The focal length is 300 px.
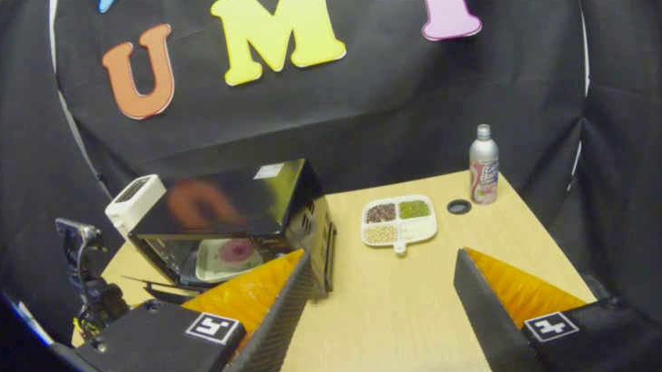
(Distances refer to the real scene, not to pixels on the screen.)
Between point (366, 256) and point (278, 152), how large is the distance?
0.45 m

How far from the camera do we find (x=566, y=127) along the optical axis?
2.224 feet

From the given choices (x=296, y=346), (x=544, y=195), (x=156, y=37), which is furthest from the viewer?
(x=544, y=195)

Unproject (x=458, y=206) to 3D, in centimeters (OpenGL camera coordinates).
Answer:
(27.1, -5.7, -57.8)

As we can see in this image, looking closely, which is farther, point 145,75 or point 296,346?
point 145,75

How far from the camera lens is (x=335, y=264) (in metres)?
0.54

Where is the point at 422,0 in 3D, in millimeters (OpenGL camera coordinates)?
(218, 531, -563)

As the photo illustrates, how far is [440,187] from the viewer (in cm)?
65.9

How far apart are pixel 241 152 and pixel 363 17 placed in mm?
556

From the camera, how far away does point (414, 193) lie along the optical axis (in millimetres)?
669

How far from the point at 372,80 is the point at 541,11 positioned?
57.1 cm

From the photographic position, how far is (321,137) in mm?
795

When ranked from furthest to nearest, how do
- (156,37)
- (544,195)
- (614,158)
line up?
(544,195)
(156,37)
(614,158)

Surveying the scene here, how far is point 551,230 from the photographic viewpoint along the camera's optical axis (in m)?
0.89

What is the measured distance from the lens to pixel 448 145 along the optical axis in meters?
0.77

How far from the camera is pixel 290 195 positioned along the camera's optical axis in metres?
0.44

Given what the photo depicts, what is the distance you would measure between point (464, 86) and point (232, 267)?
0.74m

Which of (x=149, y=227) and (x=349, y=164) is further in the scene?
(x=349, y=164)

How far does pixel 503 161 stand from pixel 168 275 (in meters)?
0.95

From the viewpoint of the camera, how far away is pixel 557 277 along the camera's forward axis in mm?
338

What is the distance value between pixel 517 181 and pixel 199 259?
93.5cm

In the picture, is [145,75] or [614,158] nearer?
[614,158]

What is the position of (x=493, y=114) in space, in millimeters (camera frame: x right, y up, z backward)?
(455, 219, -699)
